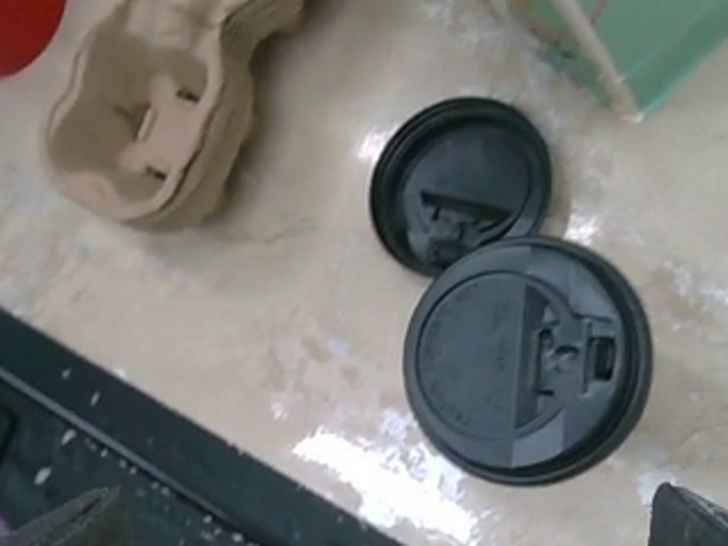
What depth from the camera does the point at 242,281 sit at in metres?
0.51

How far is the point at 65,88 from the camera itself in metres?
0.49

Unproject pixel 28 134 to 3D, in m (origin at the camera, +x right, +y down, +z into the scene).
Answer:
(-0.214, -0.087, 0.600)

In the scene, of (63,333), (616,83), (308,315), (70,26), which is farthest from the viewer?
(70,26)

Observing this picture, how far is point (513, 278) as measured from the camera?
12.47 inches

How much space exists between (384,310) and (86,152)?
186mm

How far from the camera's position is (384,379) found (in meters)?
0.46

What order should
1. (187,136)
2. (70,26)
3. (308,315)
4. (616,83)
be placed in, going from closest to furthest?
(616,83) → (187,136) → (308,315) → (70,26)

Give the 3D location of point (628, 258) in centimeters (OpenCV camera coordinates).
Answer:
(12.3, -0.7, 42.0)

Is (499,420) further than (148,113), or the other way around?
(148,113)

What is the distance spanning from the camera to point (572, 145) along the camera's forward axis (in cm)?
44.2

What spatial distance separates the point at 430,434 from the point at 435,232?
155mm

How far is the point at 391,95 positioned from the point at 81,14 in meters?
0.23

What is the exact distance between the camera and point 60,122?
494 millimetres

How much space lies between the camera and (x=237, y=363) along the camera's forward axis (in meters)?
0.50

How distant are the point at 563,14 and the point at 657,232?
0.13 m

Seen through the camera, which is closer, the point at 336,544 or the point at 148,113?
the point at 336,544

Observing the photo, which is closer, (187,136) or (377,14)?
(187,136)

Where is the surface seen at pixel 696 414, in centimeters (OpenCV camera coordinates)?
(14.8, 6.2, 39.2)

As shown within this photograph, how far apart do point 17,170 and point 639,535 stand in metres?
0.44

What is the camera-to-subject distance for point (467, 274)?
0.32m

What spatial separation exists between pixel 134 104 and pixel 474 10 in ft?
0.62

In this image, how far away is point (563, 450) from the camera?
0.29 m
